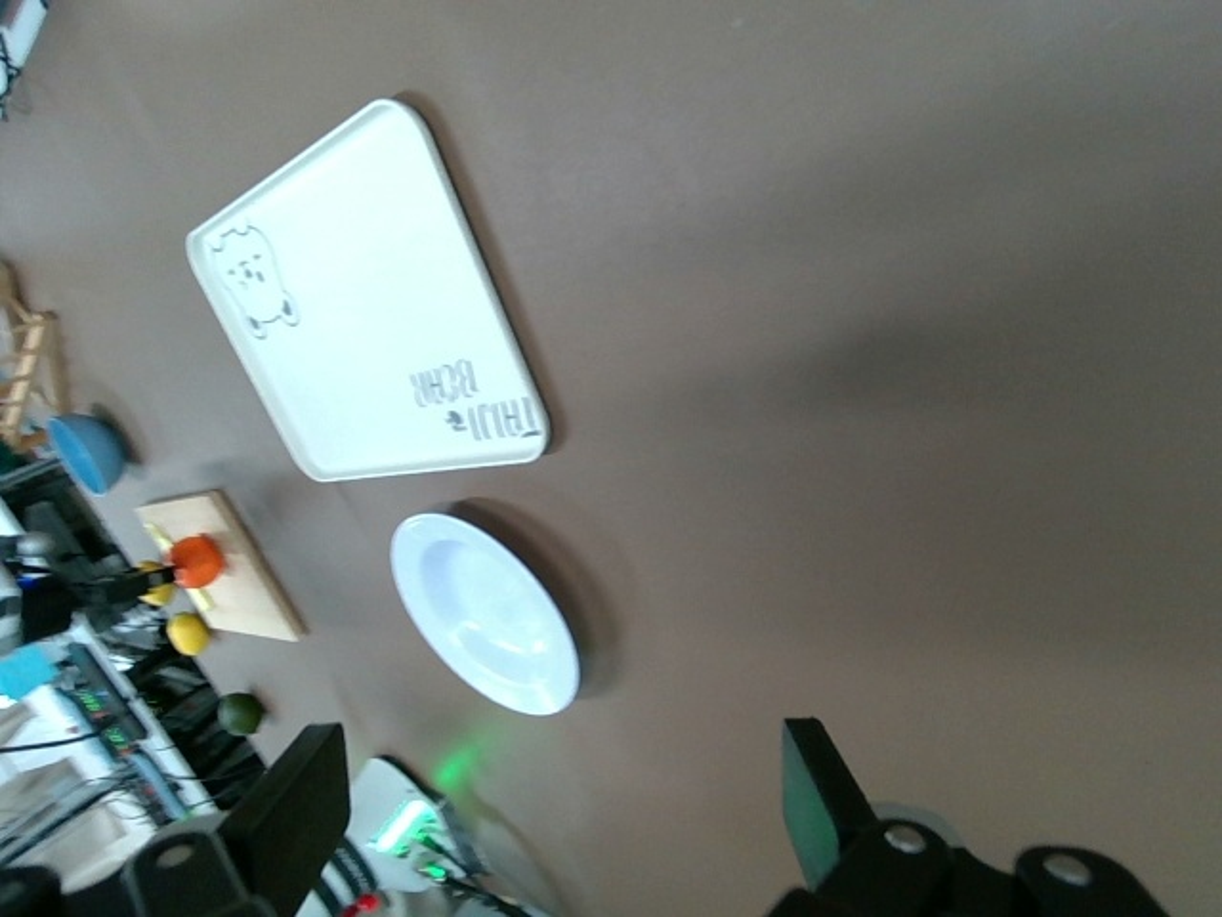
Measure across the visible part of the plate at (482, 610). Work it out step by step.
Physical span ≈ 22.0 cm
Edge pixels: (399, 527), (571, 700)
Span in pixels = sqrt((571 - 399)^2 + (700 - 527)^2) = 244 px
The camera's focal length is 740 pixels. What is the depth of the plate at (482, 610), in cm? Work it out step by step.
Distance = focal length * physical span / span in pixels = 740 * 22.0 / 244 = 66.7 cm
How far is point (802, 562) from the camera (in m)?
0.466
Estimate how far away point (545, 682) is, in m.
0.665
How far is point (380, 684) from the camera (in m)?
0.973
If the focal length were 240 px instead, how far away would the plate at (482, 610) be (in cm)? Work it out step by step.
Distance = focal length * physical span / span in pixels = 240 * 22.0 / 244 = 21.6 cm
